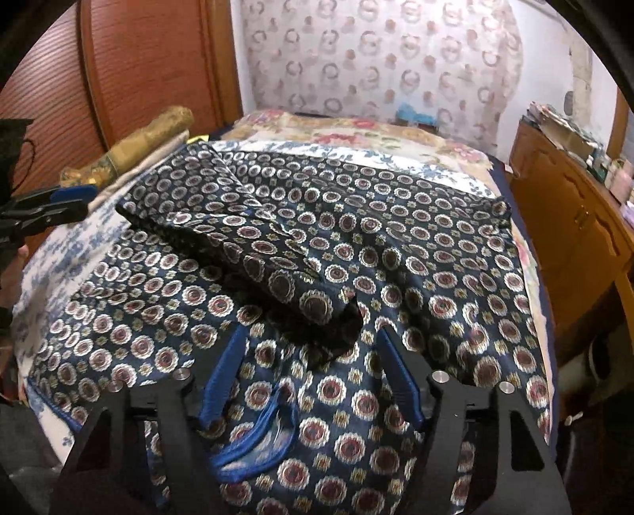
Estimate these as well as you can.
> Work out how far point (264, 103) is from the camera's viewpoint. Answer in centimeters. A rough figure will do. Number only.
191
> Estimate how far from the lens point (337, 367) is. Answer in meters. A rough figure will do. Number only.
0.11
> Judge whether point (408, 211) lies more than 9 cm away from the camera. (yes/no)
yes
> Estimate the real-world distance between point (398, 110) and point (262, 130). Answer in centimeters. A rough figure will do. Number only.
115
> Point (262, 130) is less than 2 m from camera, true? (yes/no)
yes
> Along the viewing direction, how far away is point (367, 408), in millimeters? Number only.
97
